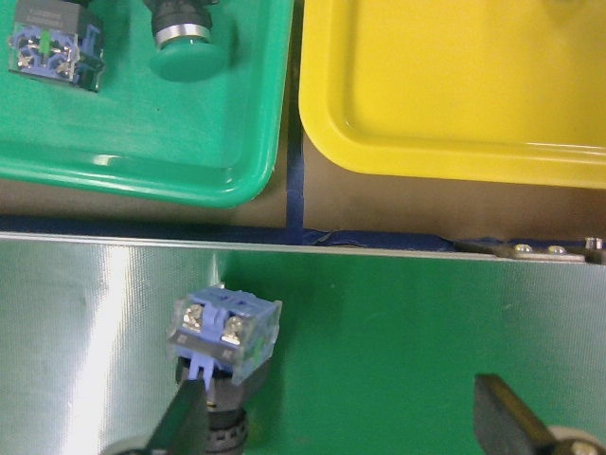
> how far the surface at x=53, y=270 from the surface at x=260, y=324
0.096 m.
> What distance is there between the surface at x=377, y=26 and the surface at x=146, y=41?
0.129 m.
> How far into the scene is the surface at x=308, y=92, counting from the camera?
0.220 m.
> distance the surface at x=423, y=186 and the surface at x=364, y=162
0.050 m.
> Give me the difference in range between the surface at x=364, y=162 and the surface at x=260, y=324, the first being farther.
0.057 m.
